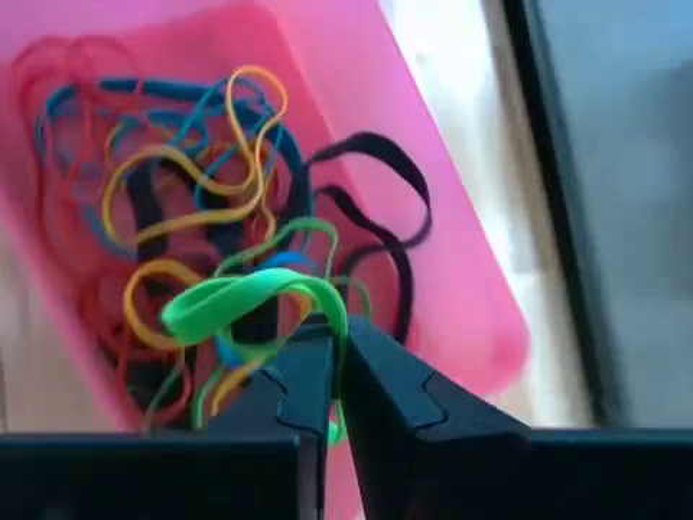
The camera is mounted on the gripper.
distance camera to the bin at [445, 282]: 271 millimeters
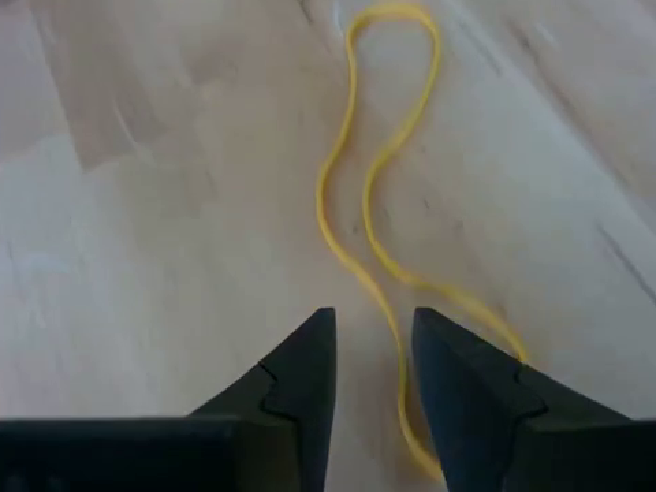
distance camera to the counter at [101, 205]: 136 millimeters
